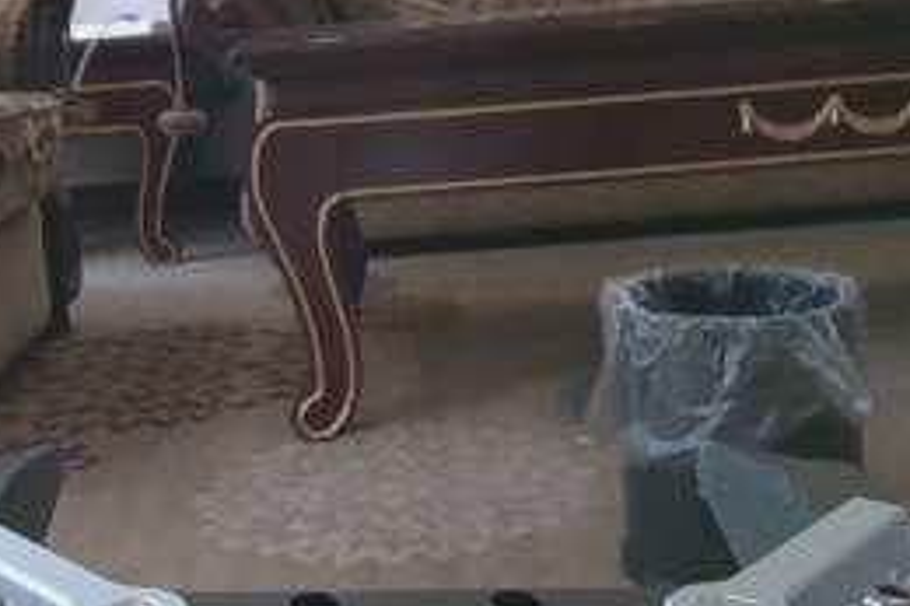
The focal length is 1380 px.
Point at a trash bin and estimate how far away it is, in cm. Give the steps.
Position in the image: (740, 355)
Edge pixels: (608, 430), (866, 417)
Span in pixels = √((866 - 608)² + (430 - 417)²) = 258 px
Actual span ≈ 21.6 cm
Distance = focal length × actual span / span in pixels = 1380 × 21.6 / 258 = 115.5 cm
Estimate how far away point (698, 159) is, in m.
1.67
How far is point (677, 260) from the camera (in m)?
2.64
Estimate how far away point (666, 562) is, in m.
1.21
